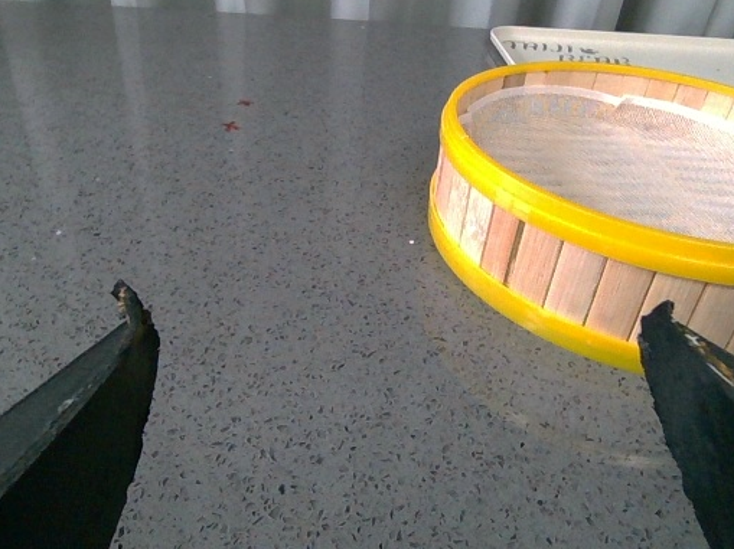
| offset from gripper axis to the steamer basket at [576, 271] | right by 9 cm, down by 7 cm |
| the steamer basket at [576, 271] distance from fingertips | 16 cm |
